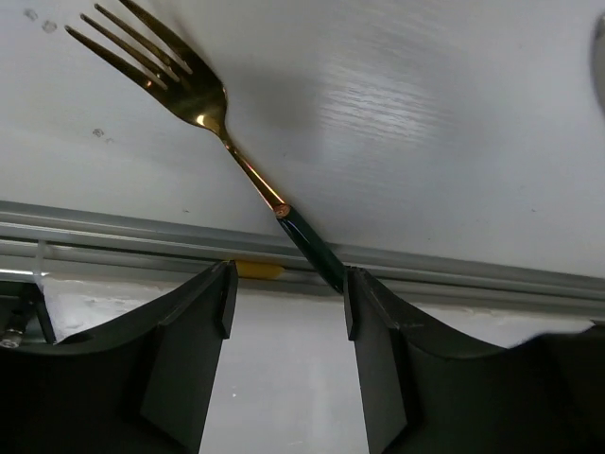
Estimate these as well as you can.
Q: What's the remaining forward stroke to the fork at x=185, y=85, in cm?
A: about 4.3 cm
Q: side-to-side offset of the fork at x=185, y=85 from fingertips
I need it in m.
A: left by 0.037 m
